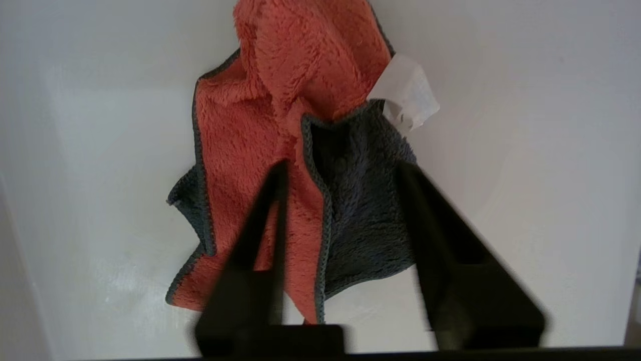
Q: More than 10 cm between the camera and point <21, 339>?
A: Yes.
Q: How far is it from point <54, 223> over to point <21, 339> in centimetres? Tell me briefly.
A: Just about 7.4 cm.
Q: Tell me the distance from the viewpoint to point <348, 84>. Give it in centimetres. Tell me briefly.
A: Depth: 14.2 cm.
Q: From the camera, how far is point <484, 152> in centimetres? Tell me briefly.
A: That's 18.3 cm.
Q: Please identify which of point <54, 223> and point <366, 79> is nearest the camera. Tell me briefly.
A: The nearer one is point <366, 79>.
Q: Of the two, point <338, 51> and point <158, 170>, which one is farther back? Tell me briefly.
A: Looks like point <158, 170>.
